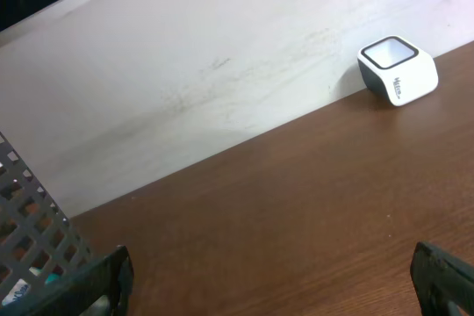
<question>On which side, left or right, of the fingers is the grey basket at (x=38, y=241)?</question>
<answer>Left</answer>
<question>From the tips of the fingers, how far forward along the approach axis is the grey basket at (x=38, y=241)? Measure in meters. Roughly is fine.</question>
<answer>Around 0.15 meters</answer>
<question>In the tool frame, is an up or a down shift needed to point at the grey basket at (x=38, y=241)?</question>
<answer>Down</answer>
